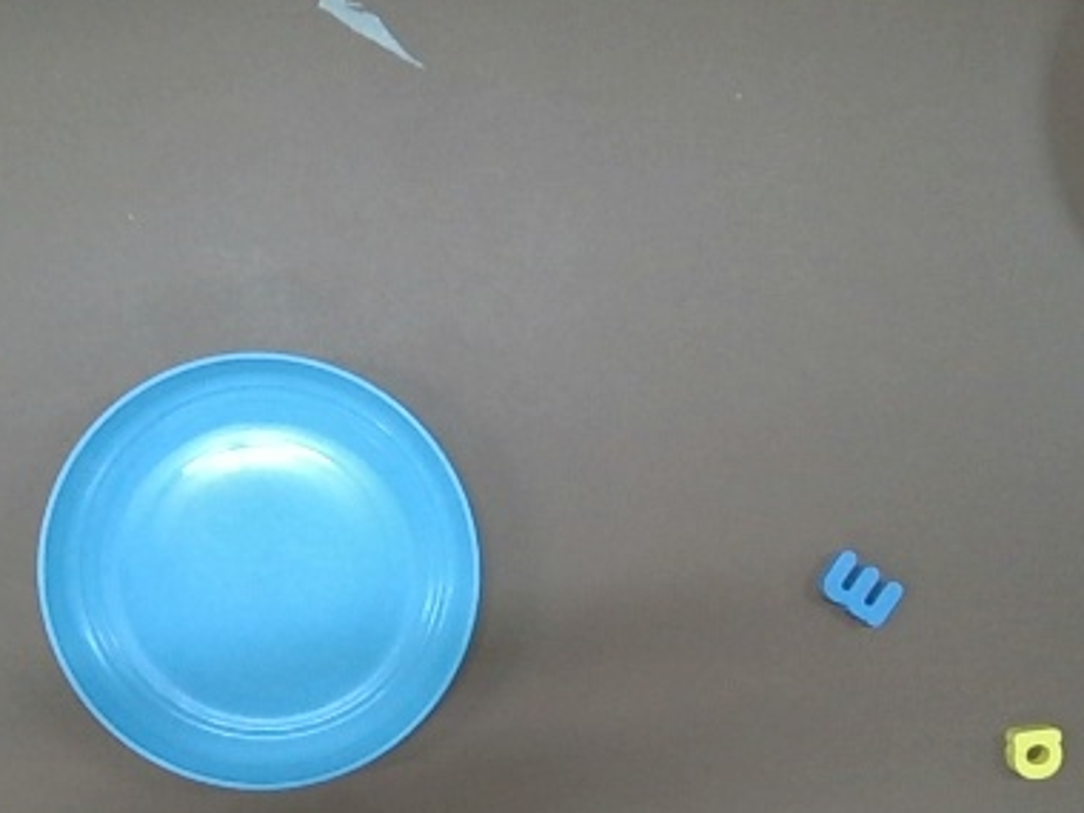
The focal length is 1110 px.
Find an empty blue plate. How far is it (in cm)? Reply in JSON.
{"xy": [258, 569], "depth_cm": 51.2}
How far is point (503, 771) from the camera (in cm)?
53.4
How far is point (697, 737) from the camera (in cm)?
53.5
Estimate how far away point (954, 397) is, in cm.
51.9
